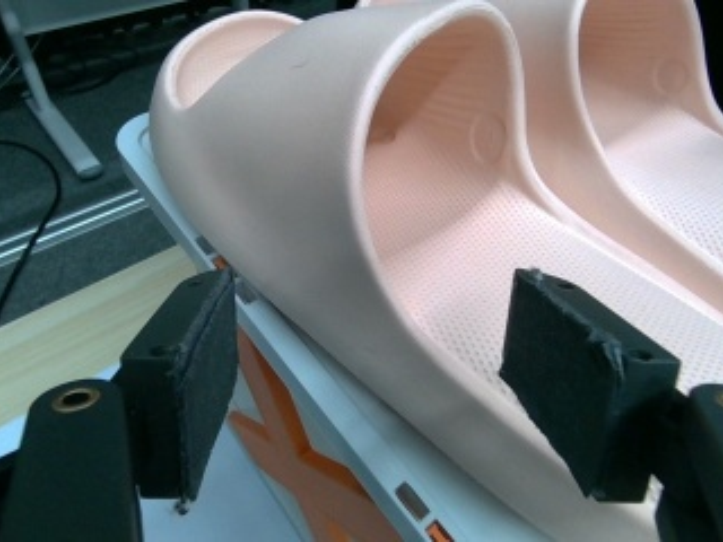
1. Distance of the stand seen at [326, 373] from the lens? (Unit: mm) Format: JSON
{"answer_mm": 148}
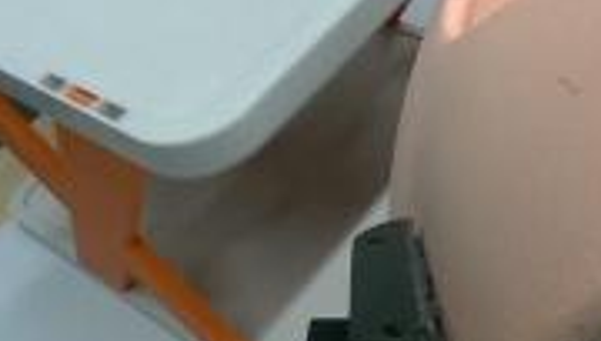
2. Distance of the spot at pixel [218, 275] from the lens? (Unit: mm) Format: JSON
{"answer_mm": 368}
